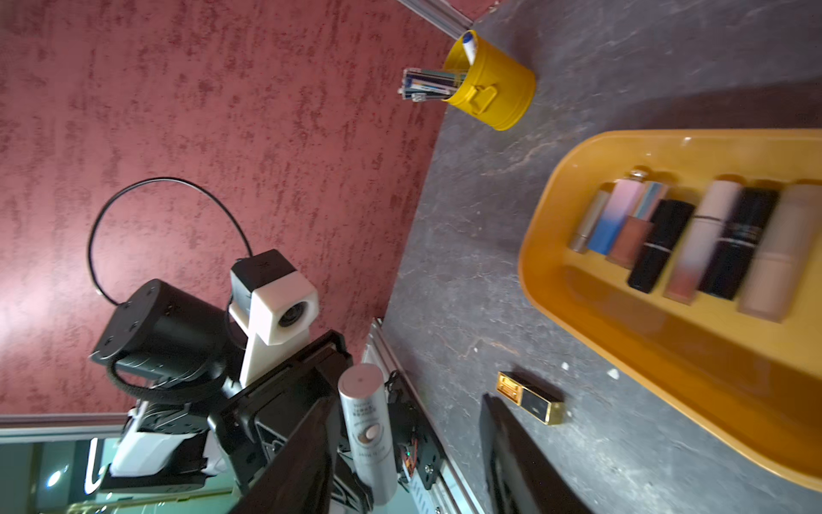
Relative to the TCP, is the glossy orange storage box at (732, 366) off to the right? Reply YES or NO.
YES

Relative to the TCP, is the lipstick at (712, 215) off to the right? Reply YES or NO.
YES

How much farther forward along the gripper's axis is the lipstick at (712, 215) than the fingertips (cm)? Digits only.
14.8

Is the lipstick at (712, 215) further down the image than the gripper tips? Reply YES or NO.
NO

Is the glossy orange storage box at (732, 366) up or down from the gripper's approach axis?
down

